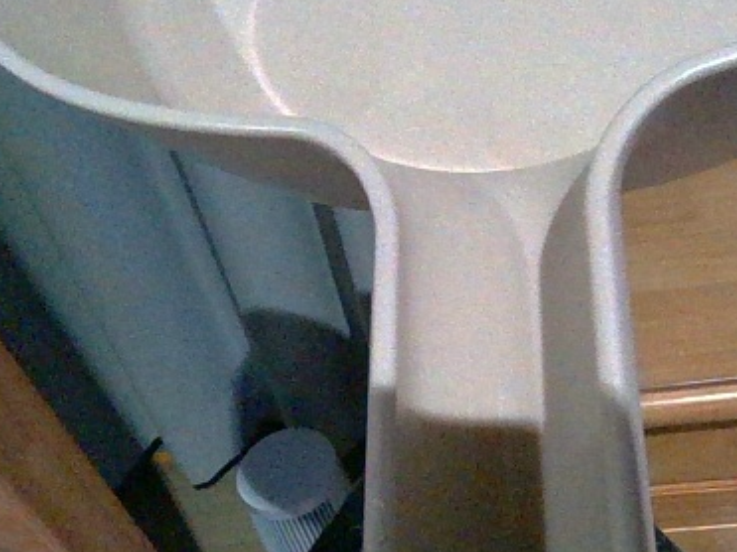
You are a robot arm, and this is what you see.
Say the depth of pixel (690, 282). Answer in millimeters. ~457 mm
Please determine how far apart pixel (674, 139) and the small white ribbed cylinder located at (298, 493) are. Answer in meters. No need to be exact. ~0.76 m
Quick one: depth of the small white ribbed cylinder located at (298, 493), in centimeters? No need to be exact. ~81 cm
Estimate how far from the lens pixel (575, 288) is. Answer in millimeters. ~89 mm
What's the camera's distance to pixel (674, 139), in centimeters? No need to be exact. ~10 cm
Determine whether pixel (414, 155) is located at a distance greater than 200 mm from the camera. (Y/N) N
